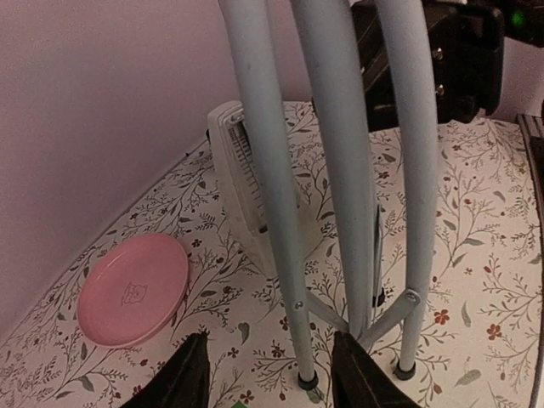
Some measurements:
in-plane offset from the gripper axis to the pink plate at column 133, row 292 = Left 20.2 centimetres / down 19.9 centimetres
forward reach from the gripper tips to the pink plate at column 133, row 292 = 22.1 centimetres
